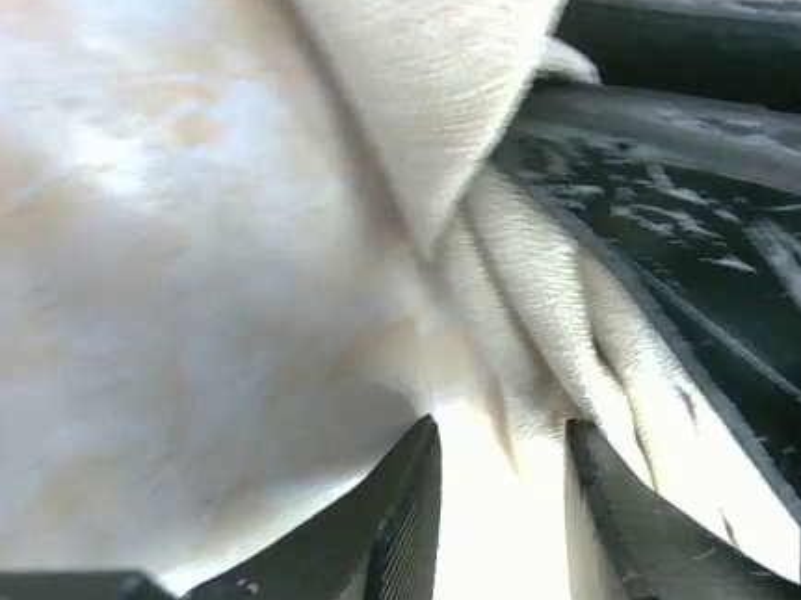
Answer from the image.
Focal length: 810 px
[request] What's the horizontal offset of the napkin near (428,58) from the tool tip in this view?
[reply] Left by 0.9cm
